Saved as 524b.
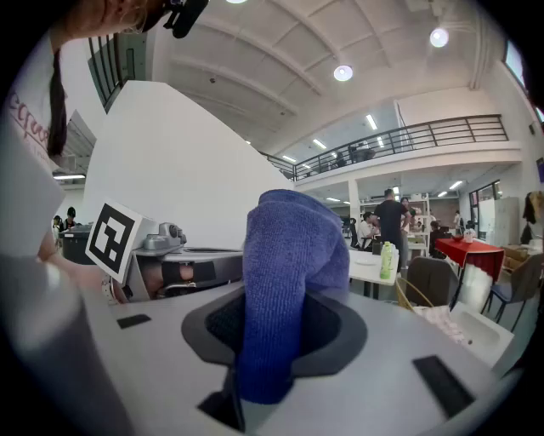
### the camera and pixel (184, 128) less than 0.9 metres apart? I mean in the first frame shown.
no

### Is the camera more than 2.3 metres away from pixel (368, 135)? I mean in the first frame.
yes

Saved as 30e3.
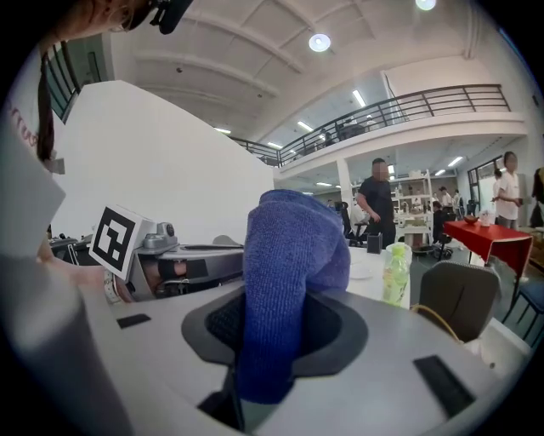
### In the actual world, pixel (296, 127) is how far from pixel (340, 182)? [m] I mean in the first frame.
Around 3.49 metres, point to point.

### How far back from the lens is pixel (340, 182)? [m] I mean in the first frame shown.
Maybe 3.86 metres.

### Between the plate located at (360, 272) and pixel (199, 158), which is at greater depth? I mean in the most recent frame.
Pixel (199, 158) is more distant.

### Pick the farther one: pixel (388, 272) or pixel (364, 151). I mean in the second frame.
Probably pixel (364, 151).

